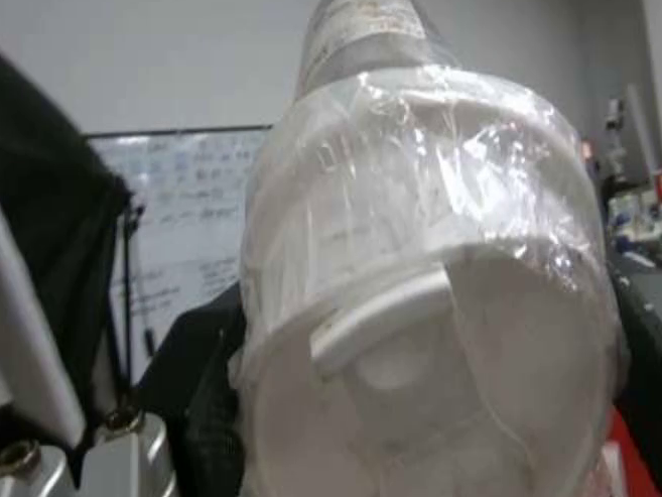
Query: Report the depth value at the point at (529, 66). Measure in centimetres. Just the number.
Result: 427.2
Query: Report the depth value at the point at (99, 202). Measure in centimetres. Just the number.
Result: 114.7
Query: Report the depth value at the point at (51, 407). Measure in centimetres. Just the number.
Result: 93.5
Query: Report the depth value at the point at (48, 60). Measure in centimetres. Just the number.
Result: 226.2
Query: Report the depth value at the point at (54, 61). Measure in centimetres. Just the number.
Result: 227.2
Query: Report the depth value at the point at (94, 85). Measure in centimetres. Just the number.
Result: 236.1
